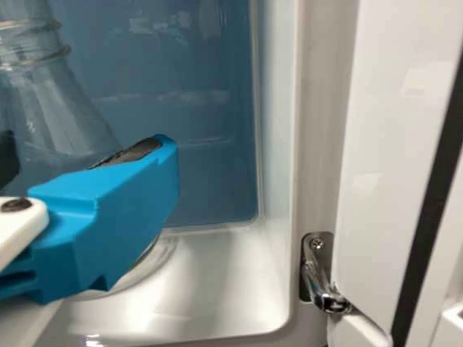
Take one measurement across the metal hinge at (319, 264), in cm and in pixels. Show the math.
True size ~ 2.8 cm
Endpoints: (311, 233), (332, 313)
Apparent size = sqrt((332 - 311)**2 + (313 - 233)**2) = 83 px
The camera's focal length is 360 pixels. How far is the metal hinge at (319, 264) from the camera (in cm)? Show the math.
Depth = focal length * true size / apparent size = 360 * 2.8 / 83 = 12.1 cm
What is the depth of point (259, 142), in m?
0.180
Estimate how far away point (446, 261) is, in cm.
8.3
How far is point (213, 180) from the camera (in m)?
0.205
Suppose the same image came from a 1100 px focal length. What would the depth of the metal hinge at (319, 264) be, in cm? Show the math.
Depth = focal length * true size / apparent size = 1100 * 2.8 / 83 = 37.1 cm
